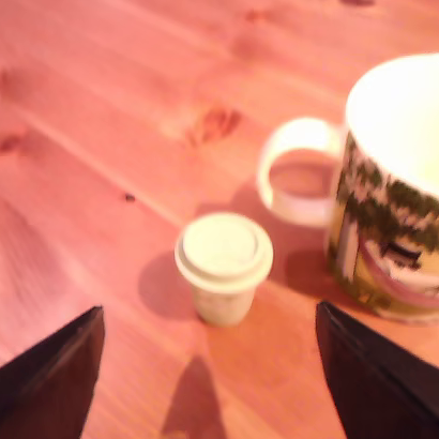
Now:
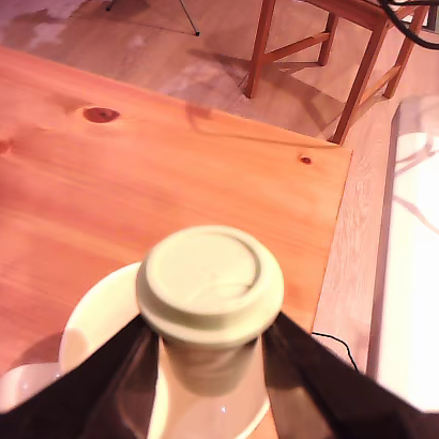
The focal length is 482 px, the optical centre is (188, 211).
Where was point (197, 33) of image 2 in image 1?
hidden
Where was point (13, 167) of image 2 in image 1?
[266, 32]
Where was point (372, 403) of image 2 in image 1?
on the gripper
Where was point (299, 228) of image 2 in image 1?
out of view
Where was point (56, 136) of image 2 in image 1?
[309, 13]
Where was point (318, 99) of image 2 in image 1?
out of view
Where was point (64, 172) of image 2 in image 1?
[314, 42]
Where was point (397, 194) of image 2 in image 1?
out of view
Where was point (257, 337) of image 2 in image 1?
moved
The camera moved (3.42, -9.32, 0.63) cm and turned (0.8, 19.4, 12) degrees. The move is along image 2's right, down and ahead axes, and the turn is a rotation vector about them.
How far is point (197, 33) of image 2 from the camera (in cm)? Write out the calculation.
In image 1: hidden, so can't triangulate
Depth ≈ 195.0 cm
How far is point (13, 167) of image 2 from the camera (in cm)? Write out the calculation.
In image 1: (266, 32)
Lens distortion: small
Corrected for the turn = (266, 32) rotated by (-0.8, -19.4, -12) degrees = (63, 42)
Shift in y = 42 - 167 = -125 px
Pixels from centre = 42 - 211 = -169 px
Depth = (focal length * move down - pixels from centre * move ahead) / shift = (482 * (-9.32) - (-169) * 0.63) / (-125) = (-4492.24 - (-106.47)) / (-125) = -4385.77 / (-125) = 35.1 cm
